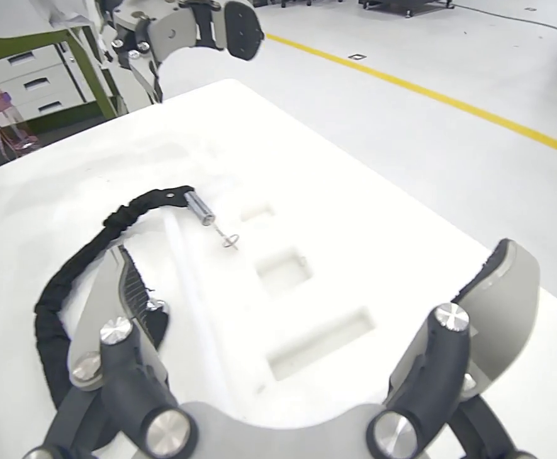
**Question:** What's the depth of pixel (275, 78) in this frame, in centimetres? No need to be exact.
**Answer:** 217 centimetres.

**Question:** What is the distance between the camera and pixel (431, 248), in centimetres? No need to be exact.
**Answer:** 33 centimetres.

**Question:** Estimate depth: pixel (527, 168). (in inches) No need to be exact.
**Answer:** 50 inches.

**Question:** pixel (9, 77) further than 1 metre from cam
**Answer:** Yes.

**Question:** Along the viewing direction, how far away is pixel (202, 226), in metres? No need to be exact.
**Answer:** 0.36 metres.

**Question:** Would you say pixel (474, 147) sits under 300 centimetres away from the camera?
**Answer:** Yes.

